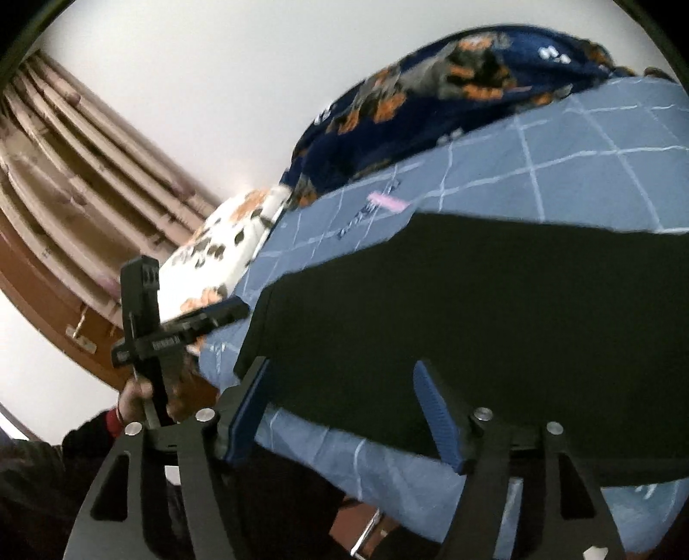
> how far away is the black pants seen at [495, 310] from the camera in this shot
17.1 centimetres
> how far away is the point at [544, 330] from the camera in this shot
13.6 centimetres
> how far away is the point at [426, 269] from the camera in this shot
24.2 centimetres
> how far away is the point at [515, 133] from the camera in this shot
27.5 centimetres
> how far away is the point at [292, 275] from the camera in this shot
39.8 centimetres
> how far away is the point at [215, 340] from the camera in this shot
57.9 centimetres
